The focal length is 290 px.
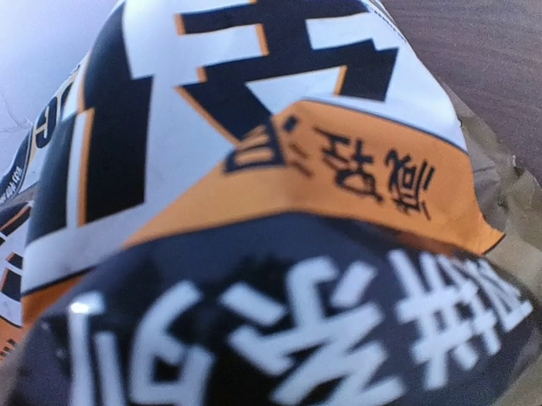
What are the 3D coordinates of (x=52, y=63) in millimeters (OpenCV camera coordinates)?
(-316, -196, 291)

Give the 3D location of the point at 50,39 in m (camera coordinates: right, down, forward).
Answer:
(-0.316, -0.228, 0.272)

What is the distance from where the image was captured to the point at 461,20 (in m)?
0.152

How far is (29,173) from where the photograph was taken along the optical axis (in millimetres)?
100

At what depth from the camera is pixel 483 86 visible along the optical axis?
13.9 cm

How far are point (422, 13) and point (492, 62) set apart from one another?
2.77 inches

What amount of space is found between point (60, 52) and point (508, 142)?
0.505m

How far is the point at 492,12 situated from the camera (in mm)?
139

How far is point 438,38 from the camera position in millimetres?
161

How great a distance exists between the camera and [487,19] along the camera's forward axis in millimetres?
141

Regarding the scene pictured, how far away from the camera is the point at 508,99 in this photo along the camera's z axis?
5.06 inches

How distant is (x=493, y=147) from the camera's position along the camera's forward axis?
0.428 ft

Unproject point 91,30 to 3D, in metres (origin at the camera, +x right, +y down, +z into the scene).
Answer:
(-0.271, -0.252, 0.312)

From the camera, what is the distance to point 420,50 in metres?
0.167
